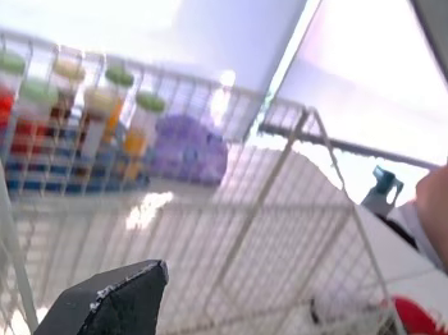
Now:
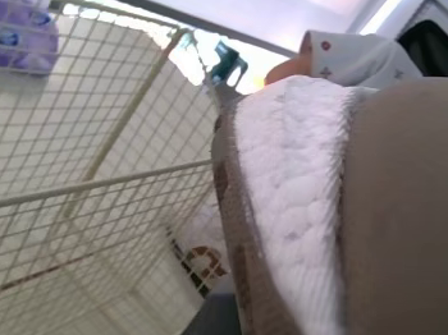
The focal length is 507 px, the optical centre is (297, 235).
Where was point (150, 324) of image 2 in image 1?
out of view
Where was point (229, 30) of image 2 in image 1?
[384, 152]
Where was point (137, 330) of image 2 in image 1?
out of view
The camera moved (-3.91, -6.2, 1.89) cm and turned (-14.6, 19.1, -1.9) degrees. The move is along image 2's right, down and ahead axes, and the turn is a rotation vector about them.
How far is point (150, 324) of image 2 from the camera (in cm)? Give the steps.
Match in image 1: out of view, so can't triangulate
Estimated depth ≈ 43.4 cm
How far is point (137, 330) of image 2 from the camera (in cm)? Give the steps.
Match in image 1: out of view, so can't triangulate
Estimated depth ≈ 42.0 cm
